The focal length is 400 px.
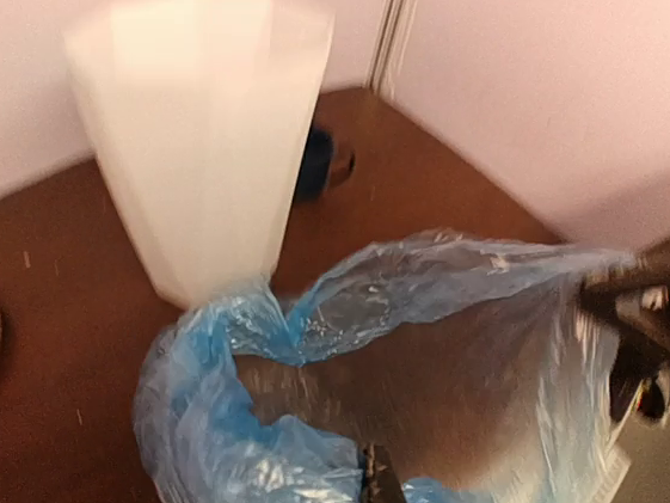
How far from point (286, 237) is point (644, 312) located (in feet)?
1.44

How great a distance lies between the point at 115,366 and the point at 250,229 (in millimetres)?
214

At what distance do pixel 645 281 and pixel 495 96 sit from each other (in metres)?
0.68

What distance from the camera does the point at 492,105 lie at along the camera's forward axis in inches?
27.94

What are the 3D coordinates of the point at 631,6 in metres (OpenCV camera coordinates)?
(0.447, -0.380, 0.418)

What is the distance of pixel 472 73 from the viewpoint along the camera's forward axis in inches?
28.14

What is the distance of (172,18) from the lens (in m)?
0.34

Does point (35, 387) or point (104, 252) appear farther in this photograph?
point (104, 252)

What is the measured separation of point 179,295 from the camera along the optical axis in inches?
15.93

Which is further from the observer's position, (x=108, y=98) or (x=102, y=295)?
(x=102, y=295)

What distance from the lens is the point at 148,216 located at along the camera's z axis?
0.987ft

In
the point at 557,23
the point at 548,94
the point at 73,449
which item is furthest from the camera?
the point at 548,94

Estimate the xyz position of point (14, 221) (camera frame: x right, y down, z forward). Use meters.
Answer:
(-0.472, -0.045, 0.463)

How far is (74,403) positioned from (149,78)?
32.8 centimetres

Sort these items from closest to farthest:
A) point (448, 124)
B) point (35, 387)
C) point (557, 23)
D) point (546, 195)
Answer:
1. point (35, 387)
2. point (557, 23)
3. point (546, 195)
4. point (448, 124)

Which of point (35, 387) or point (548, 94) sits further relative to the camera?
point (548, 94)

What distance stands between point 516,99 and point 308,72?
0.56 metres

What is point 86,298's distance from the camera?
1.362 feet

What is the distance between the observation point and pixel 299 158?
32.2 centimetres

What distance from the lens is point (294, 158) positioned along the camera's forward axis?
313mm

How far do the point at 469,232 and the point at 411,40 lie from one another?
0.49m

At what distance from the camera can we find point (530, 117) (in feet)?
2.15

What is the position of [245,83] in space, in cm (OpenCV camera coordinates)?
(-5.5, -10.3, 22.7)
